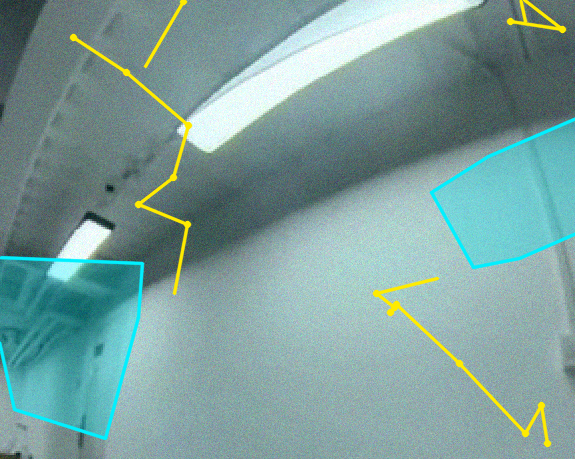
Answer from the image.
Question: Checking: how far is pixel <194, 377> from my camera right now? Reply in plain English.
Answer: Approximately 1.72 m.

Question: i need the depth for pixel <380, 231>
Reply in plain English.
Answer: Roughly 1.33 m.

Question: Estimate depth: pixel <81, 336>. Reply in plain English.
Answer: Estimated at 3.61 m.

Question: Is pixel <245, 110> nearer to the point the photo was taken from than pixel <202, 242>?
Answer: yes

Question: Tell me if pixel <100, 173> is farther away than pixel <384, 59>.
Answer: yes

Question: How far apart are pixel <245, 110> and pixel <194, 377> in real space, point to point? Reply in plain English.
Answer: ~1.35 m

